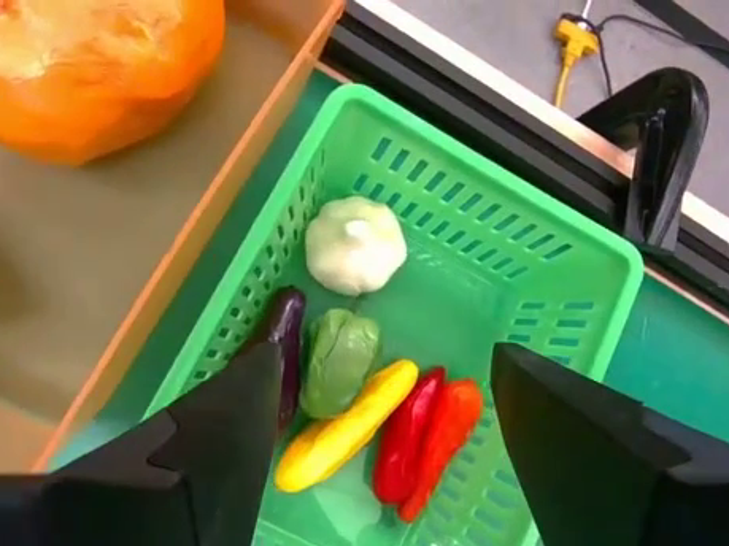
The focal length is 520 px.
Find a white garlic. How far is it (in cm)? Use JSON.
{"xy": [356, 246], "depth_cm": 17.8}
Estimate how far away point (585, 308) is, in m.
0.174
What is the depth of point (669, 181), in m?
0.197
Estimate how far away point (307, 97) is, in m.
0.208
